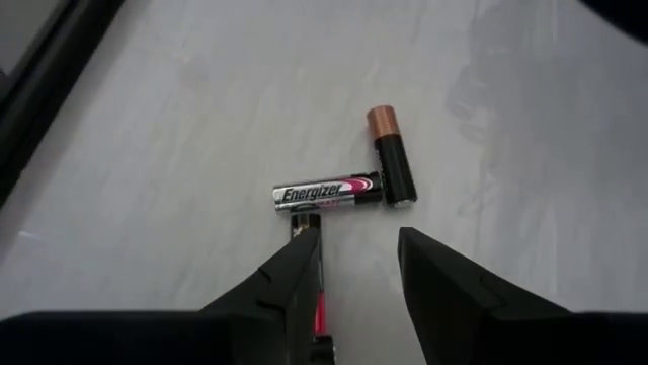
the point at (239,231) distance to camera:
15.3 centimeters
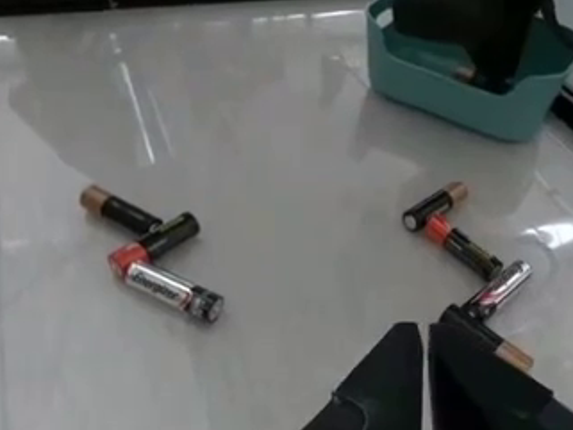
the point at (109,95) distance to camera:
44.3 centimeters
